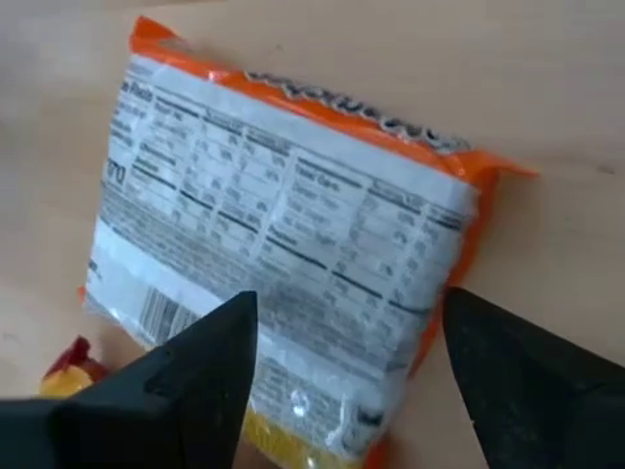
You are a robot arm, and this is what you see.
The lateral correction needed for the orange-yellow Maruchan packet seen at column 288, row 196 is to the left.
To point right at the orange-yellow Maruchan packet seen at column 288, row 196, the image-frame shift for the gripper is up.
